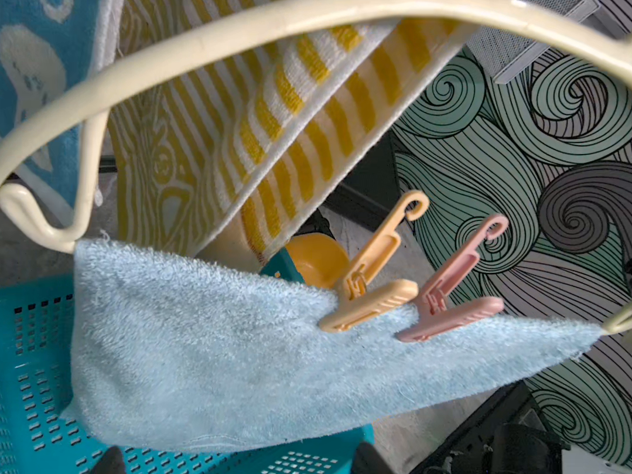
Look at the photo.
the pale-blue towel @ <232, 350> to the orange clothespin @ <371, 304> straight line: 8.2 cm
the pale-blue towel @ <232, 350> z distance from camera: 21.2 cm
measured depth of the pink clothespin @ <457, 316>: 21.2 cm
depth to the orange clothespin @ <371, 304>: 18.3 cm
depth order the spot at <436, 388> vs the spot at <433, 457> - farther: the spot at <433, 457>
the spot at <619, 204> depth (from camera): 74.0 cm
